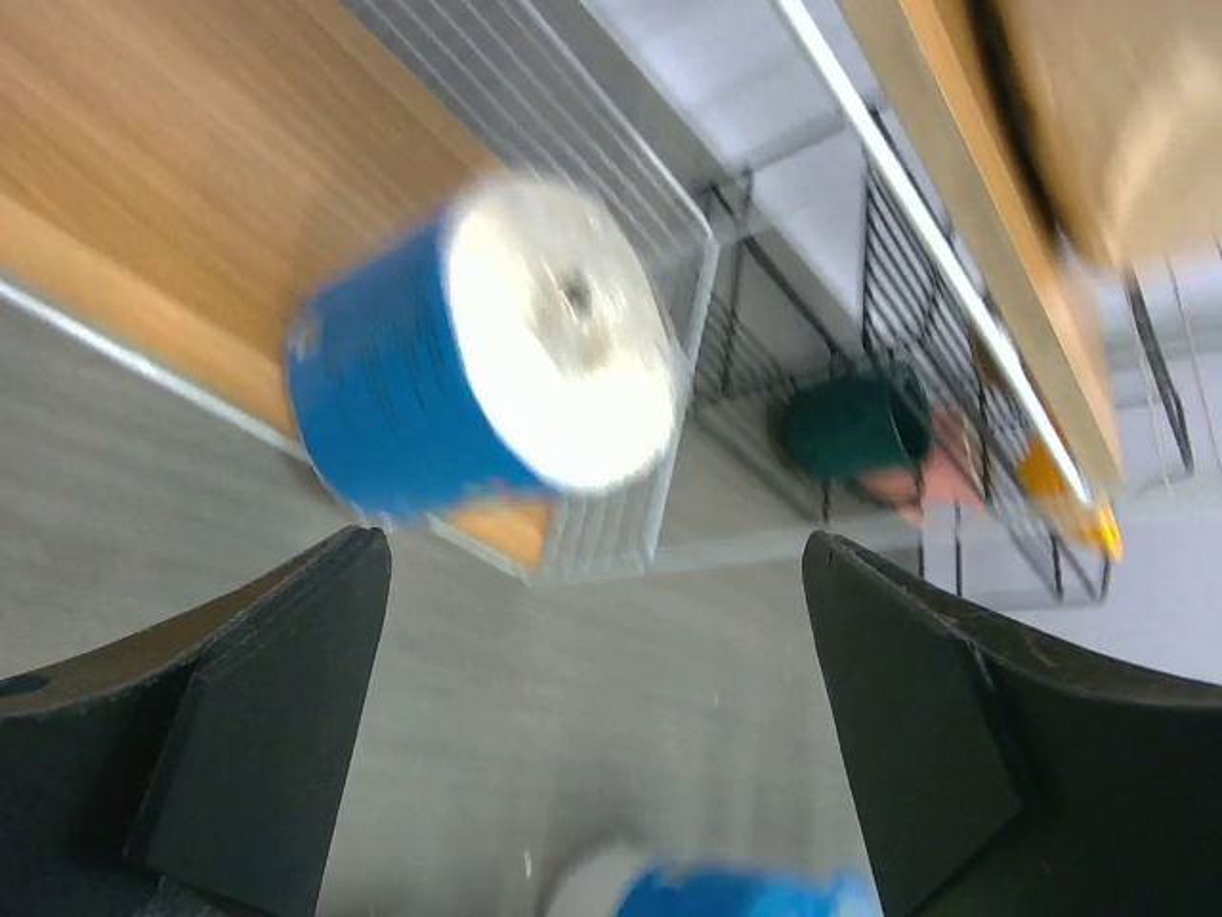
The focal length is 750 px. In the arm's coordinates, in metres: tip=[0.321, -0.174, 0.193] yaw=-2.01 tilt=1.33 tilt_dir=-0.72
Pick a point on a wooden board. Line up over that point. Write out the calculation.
Wooden board: pixel (210, 153)
Spot straight below the gripper: (216, 619)
Offset right in the picture: about -0.034 m
Offset up in the picture: about 0.165 m
Picture right, in the arm's axes = (cos(yaw), sin(yaw)) = (cos(-2.01), sin(-2.01)) = (-0.425, -0.905)
Picture up, in the arm's axes = (-sin(yaw), cos(yaw)) = (0.905, -0.425)
Move = offset right * picture right + offset up * picture up = -0.034 * (-0.425, -0.905) + 0.165 * (0.905, -0.425) = (0.164, -0.039) m
Goal = tip + move = (0.321, -0.174) + (0.164, -0.039) = (0.485, -0.213) m
Distance to move = sqrt(0.164^2 + (-0.039)^2) = 0.169 m
Lined up before the move (within 0.02 m)? 0.169 >= 0.02, so no
